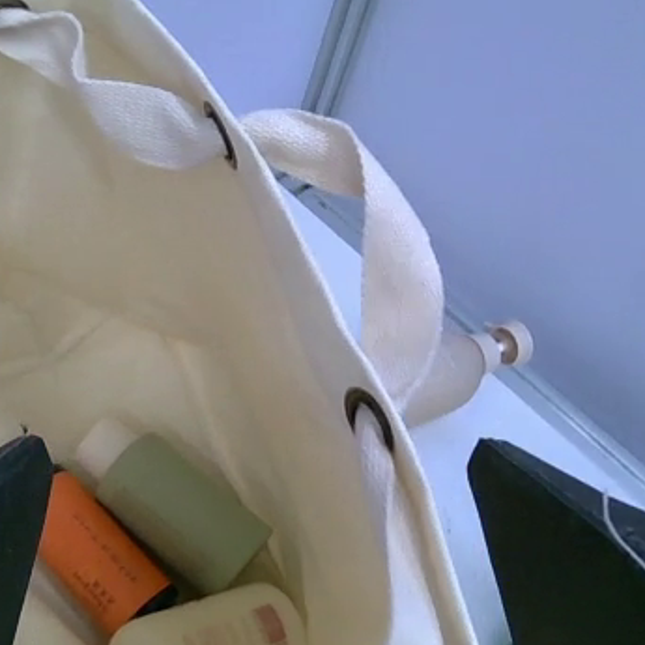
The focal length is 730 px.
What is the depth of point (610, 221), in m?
0.682
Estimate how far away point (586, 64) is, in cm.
62.9
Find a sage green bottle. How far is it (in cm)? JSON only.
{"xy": [174, 507], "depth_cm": 53.9}
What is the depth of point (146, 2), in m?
0.568
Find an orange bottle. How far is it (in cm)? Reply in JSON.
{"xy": [100, 556], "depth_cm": 52.1}
